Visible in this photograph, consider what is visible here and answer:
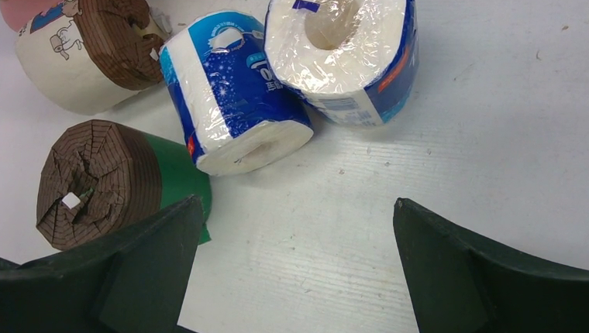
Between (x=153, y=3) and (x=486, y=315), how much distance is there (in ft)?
1.610

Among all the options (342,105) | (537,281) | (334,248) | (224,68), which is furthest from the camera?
(334,248)

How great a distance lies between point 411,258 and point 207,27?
0.236 metres

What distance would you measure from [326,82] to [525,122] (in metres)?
0.177

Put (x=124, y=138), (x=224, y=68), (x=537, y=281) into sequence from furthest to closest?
(x=124, y=138) → (x=224, y=68) → (x=537, y=281)

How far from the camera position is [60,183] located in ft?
0.965

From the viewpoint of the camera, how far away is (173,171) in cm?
32.0

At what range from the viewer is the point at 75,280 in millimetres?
68

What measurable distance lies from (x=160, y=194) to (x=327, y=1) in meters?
0.209

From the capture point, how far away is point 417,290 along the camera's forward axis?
118 millimetres

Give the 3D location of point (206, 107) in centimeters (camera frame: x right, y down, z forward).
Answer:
(-6.8, -4.6, 26.2)

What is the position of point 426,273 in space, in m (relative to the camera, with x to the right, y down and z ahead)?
(0.043, 0.035, 0.108)

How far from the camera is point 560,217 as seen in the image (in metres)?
0.254

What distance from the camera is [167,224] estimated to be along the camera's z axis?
111mm

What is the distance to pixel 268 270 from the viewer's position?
0.342 m

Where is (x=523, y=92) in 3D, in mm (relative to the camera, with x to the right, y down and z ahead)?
(191, -62, 272)

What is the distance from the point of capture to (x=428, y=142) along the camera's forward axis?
29.6cm

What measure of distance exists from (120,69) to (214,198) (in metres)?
0.164

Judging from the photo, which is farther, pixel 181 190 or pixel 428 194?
pixel 181 190

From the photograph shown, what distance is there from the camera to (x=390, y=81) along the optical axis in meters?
0.223

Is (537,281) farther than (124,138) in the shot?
No

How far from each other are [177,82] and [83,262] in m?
0.228

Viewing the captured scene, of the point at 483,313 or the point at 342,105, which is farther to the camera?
the point at 342,105
